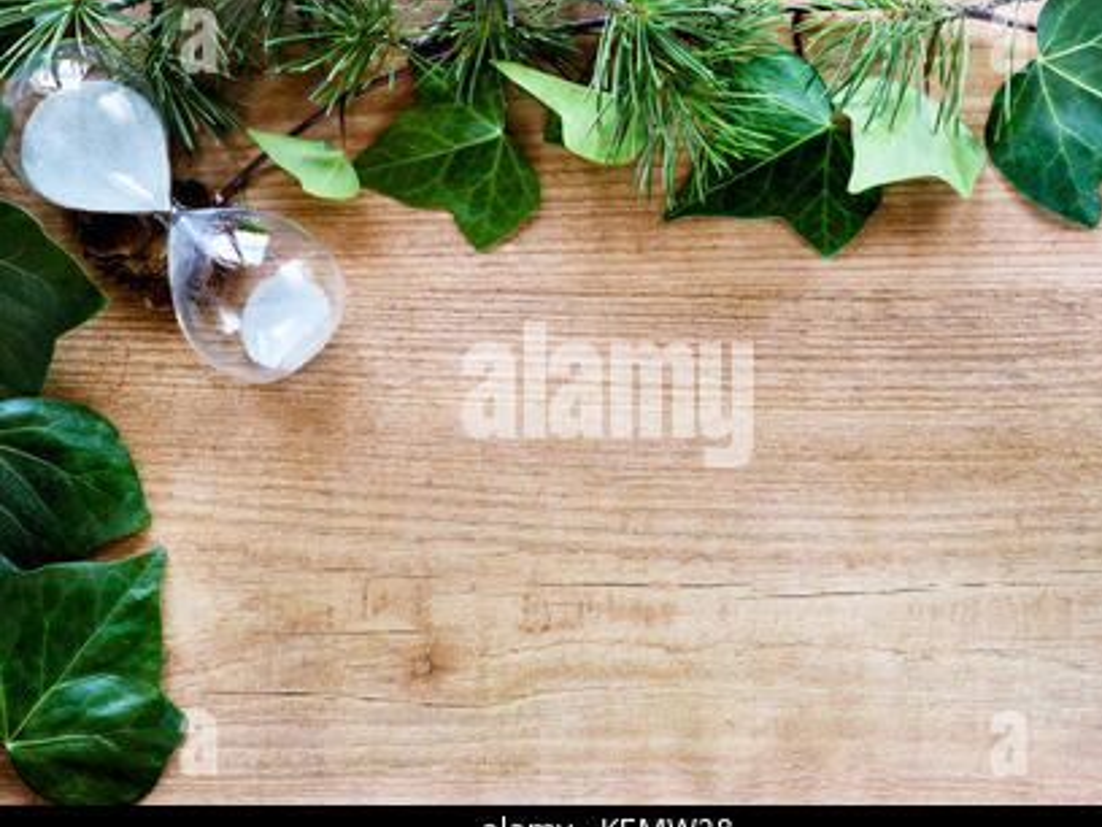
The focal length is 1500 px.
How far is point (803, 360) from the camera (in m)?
0.457
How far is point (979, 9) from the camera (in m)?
0.441
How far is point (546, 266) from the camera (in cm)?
45.9
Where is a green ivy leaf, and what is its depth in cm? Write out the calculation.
Position in the image: (790, 160)
Edges: (765, 58), (825, 255)
Size in pixels = √((825 - 765)² + (255 - 58)²) = 206 px
Actual size ≈ 6.1 cm
Depth = focal length · actual size / size in pixels = 1500 · 6.1 / 206 = 44.4 cm
